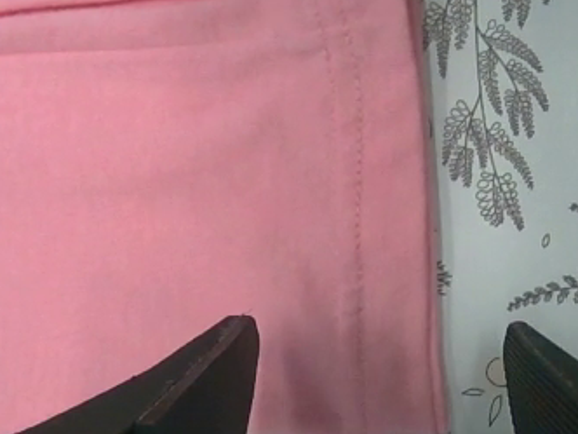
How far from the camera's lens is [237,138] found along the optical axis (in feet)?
0.580

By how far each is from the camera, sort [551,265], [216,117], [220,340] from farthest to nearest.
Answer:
[216,117], [551,265], [220,340]

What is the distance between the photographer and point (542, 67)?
0.159 meters

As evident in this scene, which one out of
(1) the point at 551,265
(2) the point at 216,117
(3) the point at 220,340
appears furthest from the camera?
(2) the point at 216,117

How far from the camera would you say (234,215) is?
0.176 m

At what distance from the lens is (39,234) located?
0.189m

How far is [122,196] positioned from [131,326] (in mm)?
34

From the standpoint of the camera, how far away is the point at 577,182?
0.513ft

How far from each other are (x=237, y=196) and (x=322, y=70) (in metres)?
0.038

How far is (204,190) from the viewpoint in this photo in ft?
0.585

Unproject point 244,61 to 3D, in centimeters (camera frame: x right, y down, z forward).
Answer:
(-1.1, -3.9, 17.7)

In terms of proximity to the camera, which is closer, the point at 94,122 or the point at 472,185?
the point at 472,185

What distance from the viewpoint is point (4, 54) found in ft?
0.633

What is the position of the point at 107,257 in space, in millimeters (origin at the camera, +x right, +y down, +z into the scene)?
(-46, 11, 184)

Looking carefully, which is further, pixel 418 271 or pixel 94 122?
pixel 94 122

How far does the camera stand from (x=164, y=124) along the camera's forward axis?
18.2 cm

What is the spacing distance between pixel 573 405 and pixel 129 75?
13.9cm

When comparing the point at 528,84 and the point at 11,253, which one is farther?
the point at 11,253

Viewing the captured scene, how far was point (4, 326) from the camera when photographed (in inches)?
7.50

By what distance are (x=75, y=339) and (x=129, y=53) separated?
2.97 inches

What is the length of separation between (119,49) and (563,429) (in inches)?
5.66

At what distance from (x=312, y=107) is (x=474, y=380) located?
0.078 meters

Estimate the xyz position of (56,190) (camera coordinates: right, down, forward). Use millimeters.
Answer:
(-60, -7, 188)
